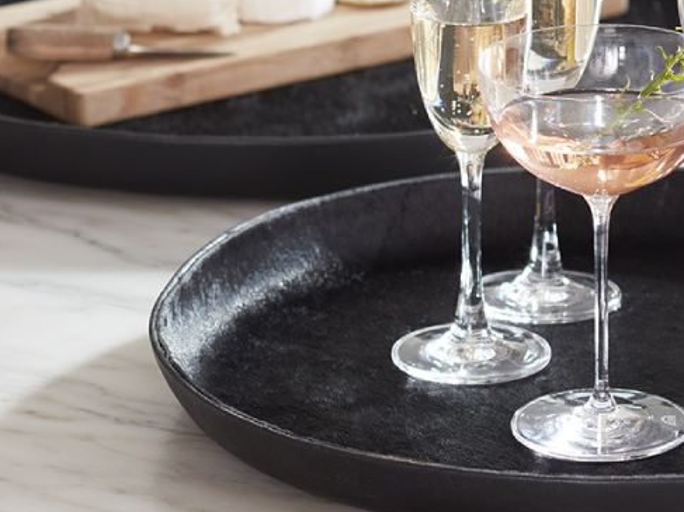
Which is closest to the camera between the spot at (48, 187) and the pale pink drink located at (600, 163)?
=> pale pink drink located at (600, 163)
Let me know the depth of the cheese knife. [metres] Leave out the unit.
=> 1.60
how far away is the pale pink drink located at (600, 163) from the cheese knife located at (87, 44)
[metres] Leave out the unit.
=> 0.51
